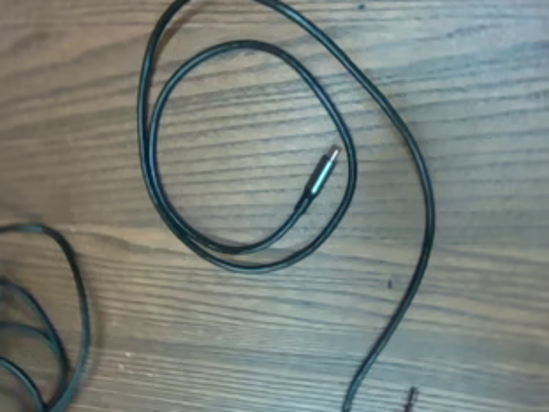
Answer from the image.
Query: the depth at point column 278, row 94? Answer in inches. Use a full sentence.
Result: Measured from the camera, point column 278, row 94 is 13.0in away.
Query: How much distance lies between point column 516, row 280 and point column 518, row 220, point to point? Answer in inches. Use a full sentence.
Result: The vector from point column 516, row 280 to point column 518, row 220 has a length of 1.3in.
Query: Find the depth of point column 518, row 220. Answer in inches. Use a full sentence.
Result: In camera coordinates, point column 518, row 220 has a depth of 12.2in.
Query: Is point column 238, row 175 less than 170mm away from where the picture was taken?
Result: no
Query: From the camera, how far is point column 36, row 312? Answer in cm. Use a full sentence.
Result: Looking through the camera, point column 36, row 312 is about 38.1cm away.
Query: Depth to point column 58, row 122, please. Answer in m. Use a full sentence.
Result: The depth of point column 58, row 122 is 0.363m.
